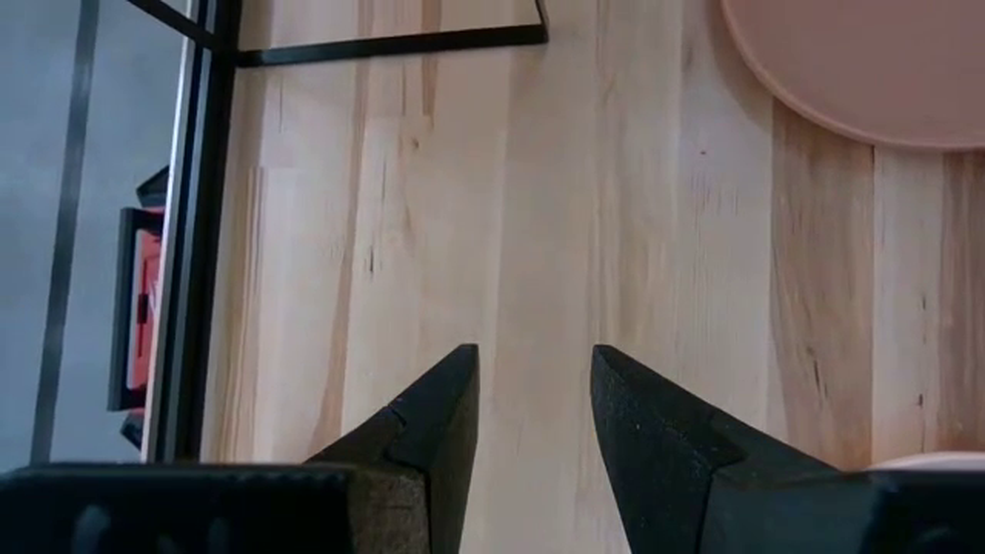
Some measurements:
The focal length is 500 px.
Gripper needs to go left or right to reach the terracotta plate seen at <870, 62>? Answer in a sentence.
To reach the terracotta plate seen at <870, 62>, the hand has to go right.
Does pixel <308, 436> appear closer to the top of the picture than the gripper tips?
No.
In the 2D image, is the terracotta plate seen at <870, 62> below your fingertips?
No.
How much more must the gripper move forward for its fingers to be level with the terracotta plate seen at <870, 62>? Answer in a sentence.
The terracotta plate seen at <870, 62> lies ahead of the gripper tips, along the gripper axis, by 16.2 cm.
